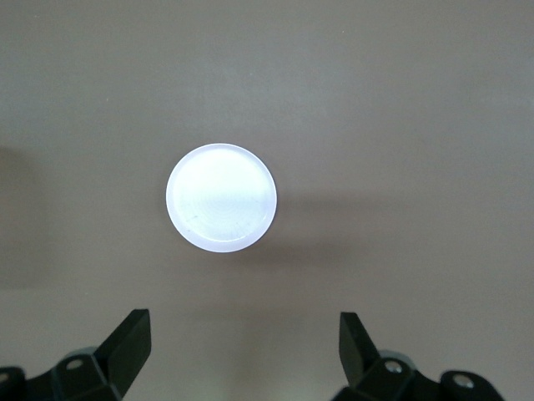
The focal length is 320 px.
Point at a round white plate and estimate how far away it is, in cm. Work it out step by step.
Position in the image: (221, 190)
Endpoints: (166, 197), (276, 197)
Apparent size = 276 - 166 = 110 px
True size ≈ 18.6 cm
Depth = focal length * true size / apparent size = 320 * 18.6 / 110 = 54.1 cm
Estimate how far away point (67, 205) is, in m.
0.562
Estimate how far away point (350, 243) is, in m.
0.571
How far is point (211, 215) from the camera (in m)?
0.560
